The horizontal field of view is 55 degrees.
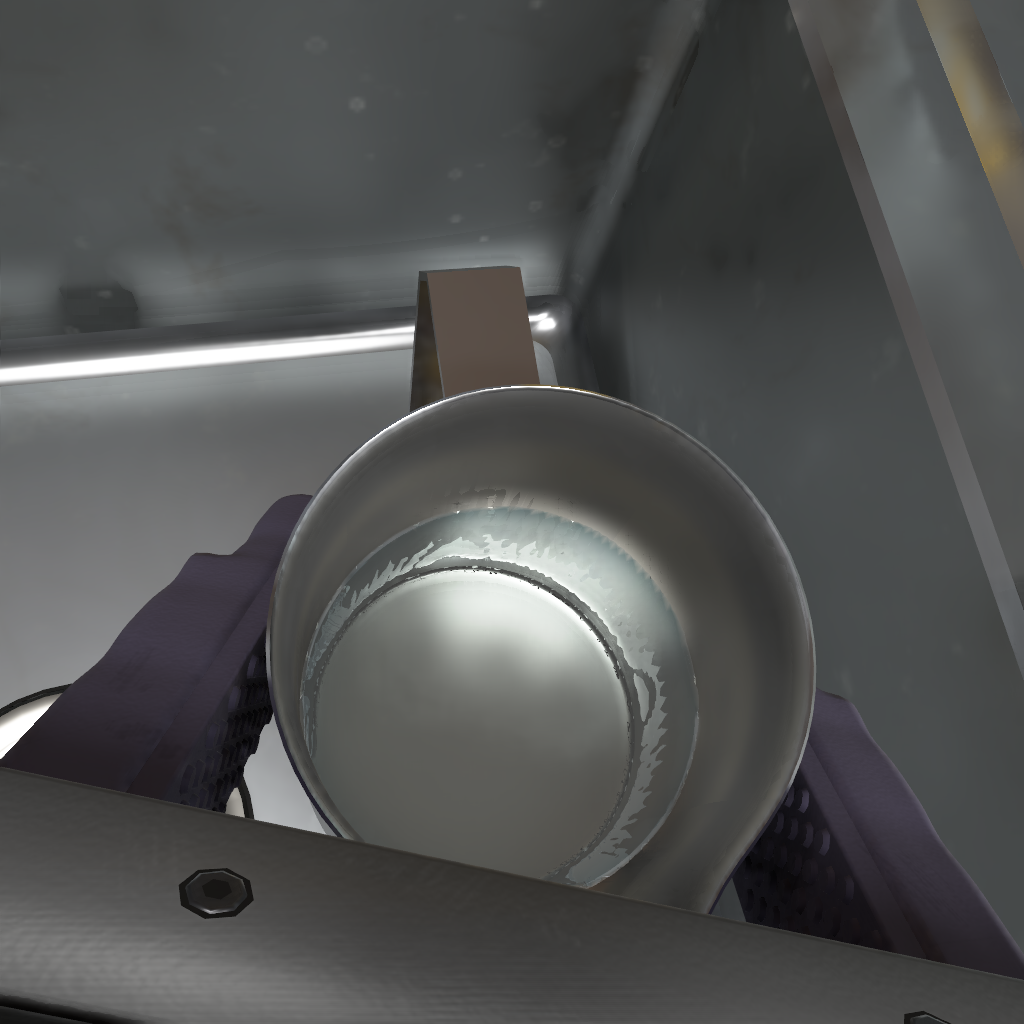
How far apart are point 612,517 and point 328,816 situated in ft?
0.24

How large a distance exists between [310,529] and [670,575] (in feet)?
0.22

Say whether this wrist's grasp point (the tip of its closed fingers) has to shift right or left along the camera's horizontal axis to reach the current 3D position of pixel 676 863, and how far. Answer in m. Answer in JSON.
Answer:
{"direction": "right", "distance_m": 0.022}

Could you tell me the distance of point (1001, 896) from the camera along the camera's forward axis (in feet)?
0.67

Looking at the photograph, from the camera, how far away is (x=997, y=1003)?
0.239 feet

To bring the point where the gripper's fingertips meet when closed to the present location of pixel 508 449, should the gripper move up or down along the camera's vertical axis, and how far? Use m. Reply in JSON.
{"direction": "up", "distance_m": 0.027}

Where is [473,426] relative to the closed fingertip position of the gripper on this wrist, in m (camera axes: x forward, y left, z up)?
(-0.048, 0.005, 0.029)

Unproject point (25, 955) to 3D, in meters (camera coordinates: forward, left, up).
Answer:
(0.056, 0.028, -0.025)

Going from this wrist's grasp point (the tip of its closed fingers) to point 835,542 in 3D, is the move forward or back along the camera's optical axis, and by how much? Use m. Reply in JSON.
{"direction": "forward", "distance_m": 0.064}

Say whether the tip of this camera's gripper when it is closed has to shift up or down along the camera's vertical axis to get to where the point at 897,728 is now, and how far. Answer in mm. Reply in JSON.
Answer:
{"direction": "down", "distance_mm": 34}

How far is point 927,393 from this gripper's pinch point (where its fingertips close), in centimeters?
10.3

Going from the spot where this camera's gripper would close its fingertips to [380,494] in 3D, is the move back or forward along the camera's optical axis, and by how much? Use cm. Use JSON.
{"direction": "back", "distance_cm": 4.3}

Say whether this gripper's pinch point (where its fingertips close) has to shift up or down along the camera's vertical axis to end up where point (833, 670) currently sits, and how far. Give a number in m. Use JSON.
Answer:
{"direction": "down", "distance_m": 0.024}

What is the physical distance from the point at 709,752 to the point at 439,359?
2.88 inches

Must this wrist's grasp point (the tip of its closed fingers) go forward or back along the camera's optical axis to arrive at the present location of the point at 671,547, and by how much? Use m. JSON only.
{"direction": "back", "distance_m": 0.029}

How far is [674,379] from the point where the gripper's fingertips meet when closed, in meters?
0.17

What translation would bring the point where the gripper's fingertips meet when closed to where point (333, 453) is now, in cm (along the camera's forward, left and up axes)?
(20.7, 7.2, 4.1)

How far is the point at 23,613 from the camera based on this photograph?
1.163 feet

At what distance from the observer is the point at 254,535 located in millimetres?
157

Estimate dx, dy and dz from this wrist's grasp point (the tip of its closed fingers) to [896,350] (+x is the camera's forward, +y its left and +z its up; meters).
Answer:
(0.034, -0.086, 0.054)
